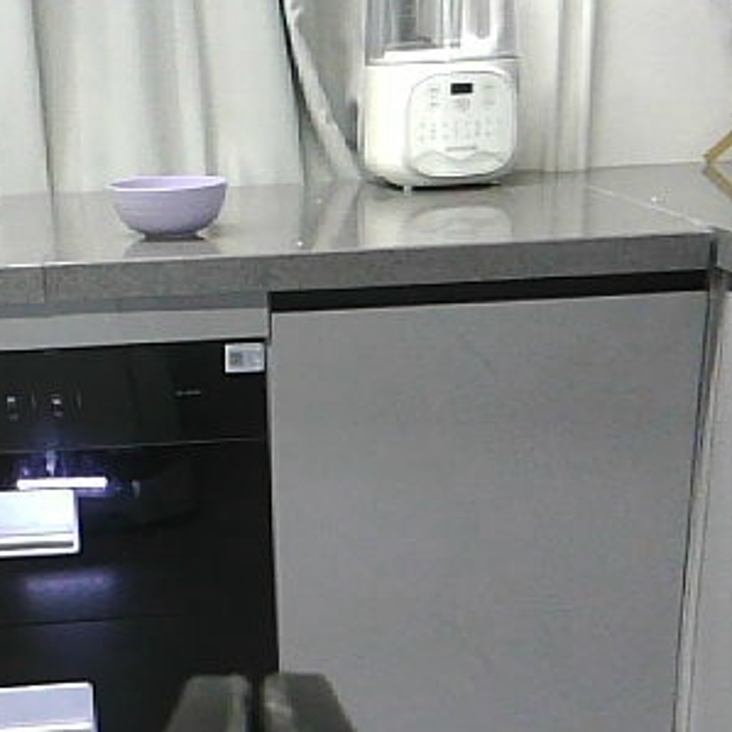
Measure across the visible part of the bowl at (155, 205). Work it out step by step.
Actual size ≈ 11.3 cm
Edges: (116, 205), (221, 205)
Size in pixels = 221 − 116 = 105 px
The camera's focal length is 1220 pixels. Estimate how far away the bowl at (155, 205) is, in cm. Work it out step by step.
Distance from the camera = focal length × actual size ÷ size in pixels = 1220 × 11.3 ÷ 105 = 131.3 cm
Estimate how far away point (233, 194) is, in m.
1.730
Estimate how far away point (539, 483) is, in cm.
133.5
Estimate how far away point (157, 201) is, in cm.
129.8
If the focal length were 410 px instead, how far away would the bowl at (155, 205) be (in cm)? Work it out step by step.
Distance from the camera = focal length × actual size ÷ size in pixels = 410 × 11.3 ÷ 105 = 44.1 cm
